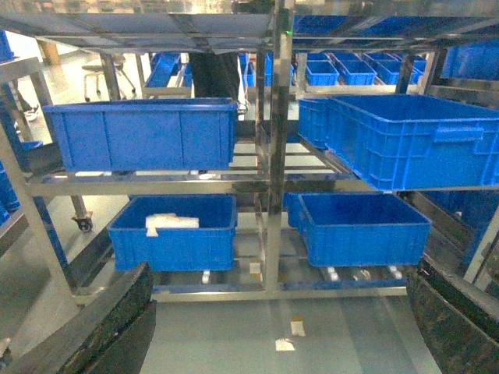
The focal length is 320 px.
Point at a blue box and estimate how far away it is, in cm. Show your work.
Position in the image: (203, 248)
Edge pixels: (109, 232), (235, 232)
Size in pixels = 235 - 109 = 126 px
True size ≈ 41.6 cm
Depth = focal length · true size / size in pixels = 320 · 41.6 / 126 = 105.7 cm
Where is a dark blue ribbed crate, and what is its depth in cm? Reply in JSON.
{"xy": [402, 142], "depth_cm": 67.1}
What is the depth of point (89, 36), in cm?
90.4
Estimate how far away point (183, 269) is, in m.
1.109
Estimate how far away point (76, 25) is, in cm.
75.2
